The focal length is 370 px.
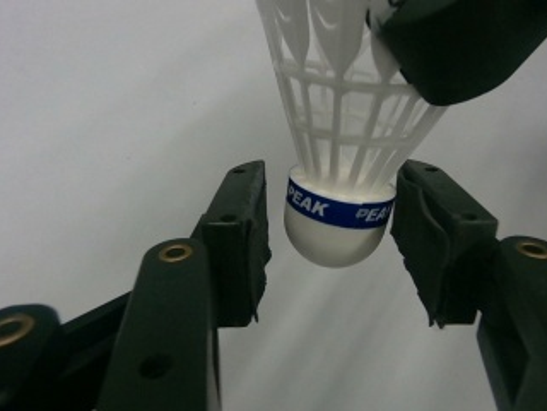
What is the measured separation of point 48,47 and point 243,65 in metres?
0.109

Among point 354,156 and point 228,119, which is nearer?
point 354,156

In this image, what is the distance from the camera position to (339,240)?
83mm

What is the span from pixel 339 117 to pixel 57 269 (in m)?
0.145

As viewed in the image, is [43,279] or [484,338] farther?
[43,279]

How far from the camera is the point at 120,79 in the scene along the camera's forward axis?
0.214 meters

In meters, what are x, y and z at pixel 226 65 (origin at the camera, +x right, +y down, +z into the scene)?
(-0.028, -0.084, 0.227)

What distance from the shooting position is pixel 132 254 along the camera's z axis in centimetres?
16.8

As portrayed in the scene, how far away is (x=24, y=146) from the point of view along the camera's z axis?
189 mm

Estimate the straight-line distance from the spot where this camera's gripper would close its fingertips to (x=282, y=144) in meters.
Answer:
0.100

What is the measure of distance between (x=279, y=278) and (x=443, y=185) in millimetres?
95

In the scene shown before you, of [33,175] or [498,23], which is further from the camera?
[33,175]

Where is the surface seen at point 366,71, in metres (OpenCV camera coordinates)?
(0.016, -0.023, 0.062)

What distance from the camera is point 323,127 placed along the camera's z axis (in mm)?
71

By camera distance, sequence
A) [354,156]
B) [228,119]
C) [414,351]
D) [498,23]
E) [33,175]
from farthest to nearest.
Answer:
[228,119] → [33,175] → [414,351] → [354,156] → [498,23]

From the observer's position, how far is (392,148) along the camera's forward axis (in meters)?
0.073

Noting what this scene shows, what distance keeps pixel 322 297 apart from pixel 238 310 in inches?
3.54

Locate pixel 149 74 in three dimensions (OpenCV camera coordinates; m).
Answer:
(-0.070, -0.075, 0.218)

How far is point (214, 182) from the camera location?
0.188 meters

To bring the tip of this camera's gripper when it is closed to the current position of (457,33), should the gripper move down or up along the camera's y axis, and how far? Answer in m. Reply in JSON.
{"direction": "up", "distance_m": 0.020}

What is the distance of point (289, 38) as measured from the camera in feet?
0.187

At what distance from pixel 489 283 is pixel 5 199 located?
193 millimetres

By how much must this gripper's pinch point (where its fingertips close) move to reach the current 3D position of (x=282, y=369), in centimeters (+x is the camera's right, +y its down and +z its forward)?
(-1.0, 7.1, 4.3)

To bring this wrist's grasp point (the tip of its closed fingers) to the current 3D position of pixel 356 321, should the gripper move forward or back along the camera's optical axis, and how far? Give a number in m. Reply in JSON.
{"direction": "forward", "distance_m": 0.054}

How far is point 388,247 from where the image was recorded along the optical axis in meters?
0.179

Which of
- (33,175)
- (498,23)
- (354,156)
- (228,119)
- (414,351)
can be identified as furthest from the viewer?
(228,119)

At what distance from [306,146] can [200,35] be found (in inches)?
7.62
